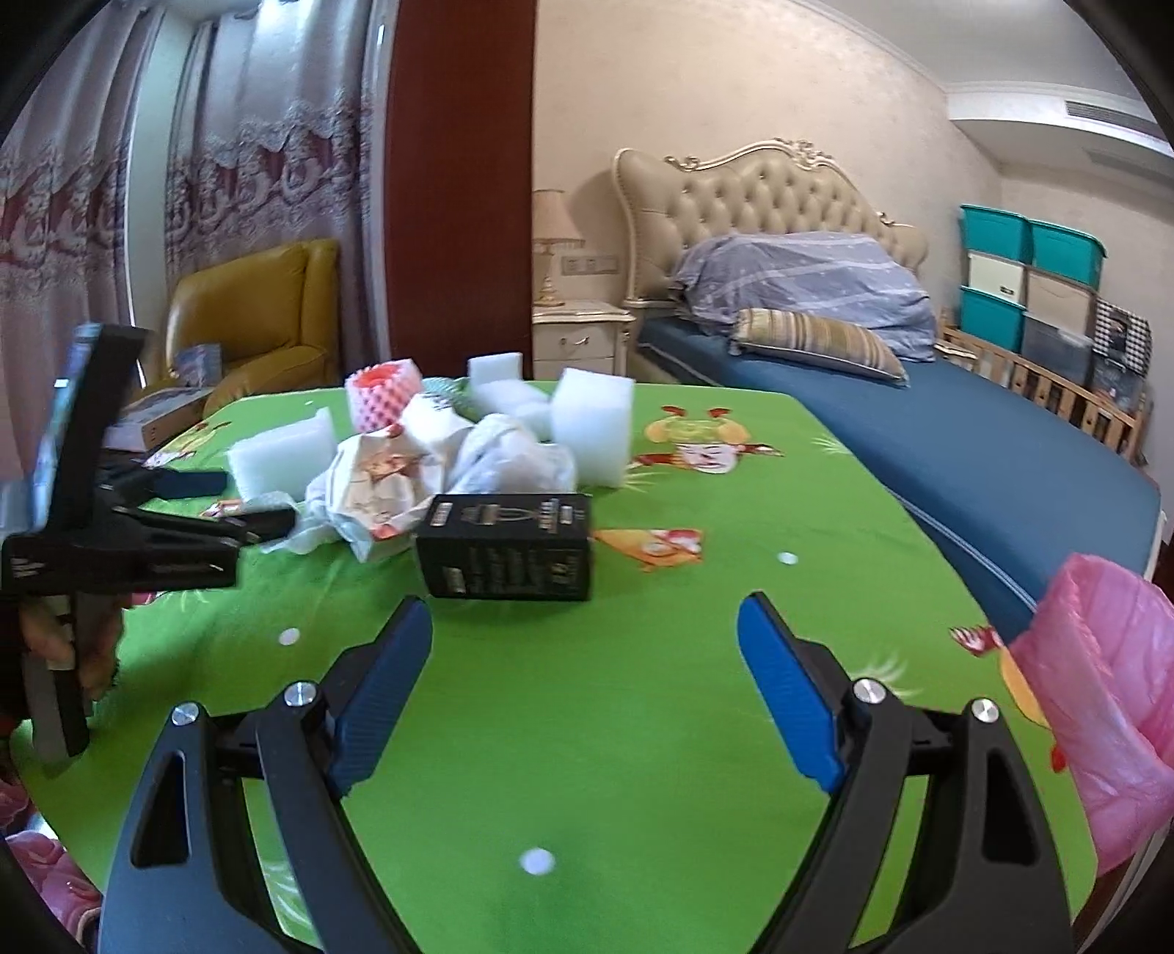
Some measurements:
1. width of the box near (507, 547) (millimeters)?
It's about 53 millimeters across.
